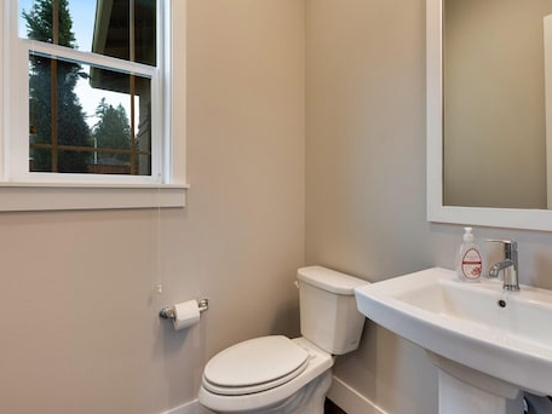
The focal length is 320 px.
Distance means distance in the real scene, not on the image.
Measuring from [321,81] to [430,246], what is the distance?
1065 millimetres

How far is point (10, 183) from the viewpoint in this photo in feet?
4.06

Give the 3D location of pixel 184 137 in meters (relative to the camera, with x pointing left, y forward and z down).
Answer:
(0.41, 1.53, -0.33)

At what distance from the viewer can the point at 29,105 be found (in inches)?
52.9

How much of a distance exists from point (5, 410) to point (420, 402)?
60.1 inches

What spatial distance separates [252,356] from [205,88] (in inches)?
48.2

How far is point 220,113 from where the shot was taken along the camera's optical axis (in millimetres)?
1621

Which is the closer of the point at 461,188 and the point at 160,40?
the point at 461,188

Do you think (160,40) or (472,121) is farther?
(160,40)

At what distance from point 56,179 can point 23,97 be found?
32 centimetres

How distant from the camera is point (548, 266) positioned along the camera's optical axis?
884 millimetres

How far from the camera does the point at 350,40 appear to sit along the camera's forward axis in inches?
60.4

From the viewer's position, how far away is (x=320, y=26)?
5.69 ft

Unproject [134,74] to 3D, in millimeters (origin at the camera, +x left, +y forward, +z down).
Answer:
(632, 1536, -612)

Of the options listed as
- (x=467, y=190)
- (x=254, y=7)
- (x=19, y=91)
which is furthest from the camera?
(x=254, y=7)

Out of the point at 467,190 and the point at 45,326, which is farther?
the point at 45,326

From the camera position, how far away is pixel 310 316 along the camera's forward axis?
1.57m

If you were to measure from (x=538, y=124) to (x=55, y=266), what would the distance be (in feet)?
5.92

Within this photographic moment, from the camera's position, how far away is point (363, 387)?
61.4 inches

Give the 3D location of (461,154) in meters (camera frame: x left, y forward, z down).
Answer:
(-0.72, 1.15, -0.20)

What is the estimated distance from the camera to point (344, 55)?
157 centimetres

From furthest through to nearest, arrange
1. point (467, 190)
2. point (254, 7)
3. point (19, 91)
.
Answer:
point (254, 7) → point (19, 91) → point (467, 190)

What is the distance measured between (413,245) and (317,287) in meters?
0.49
